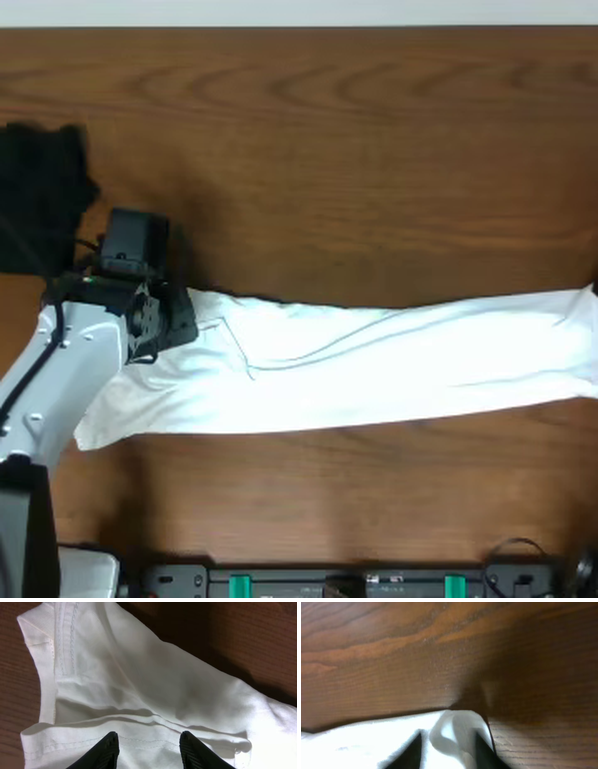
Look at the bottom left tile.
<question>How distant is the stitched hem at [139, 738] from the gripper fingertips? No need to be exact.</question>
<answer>roughly 38 mm</answer>
